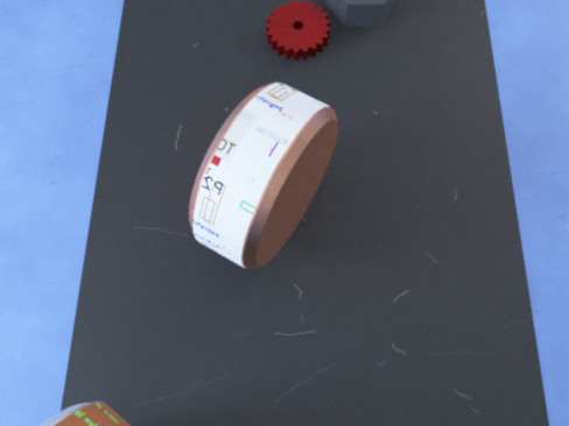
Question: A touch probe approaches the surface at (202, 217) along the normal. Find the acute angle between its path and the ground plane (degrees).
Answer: 29°.

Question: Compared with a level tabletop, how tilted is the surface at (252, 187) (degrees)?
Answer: 28°.

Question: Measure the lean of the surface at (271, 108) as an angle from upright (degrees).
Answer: 72°.

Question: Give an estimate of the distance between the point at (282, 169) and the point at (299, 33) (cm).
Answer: 14.6 centimeters.

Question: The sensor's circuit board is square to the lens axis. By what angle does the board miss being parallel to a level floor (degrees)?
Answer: 21°.

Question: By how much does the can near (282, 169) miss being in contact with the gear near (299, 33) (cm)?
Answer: 5.9 centimeters.

